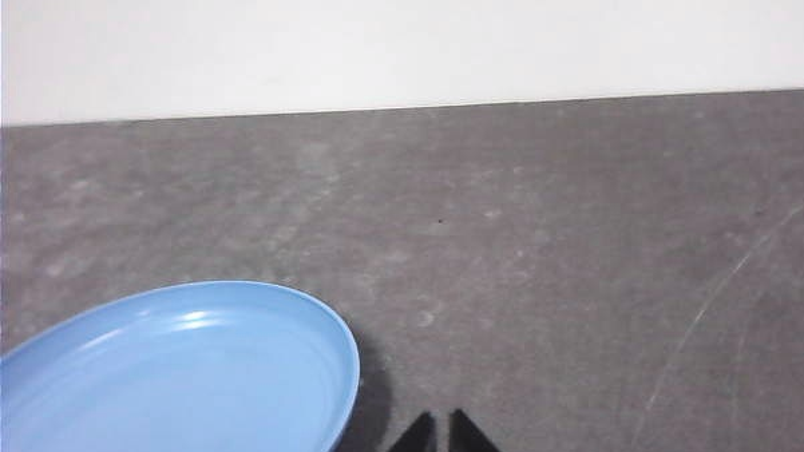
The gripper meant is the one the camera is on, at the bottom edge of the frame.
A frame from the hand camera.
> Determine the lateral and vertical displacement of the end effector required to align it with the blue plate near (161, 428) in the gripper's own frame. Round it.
left: 0.14 meters; down: 0.10 meters
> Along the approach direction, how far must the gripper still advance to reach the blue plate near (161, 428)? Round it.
0.15 meters
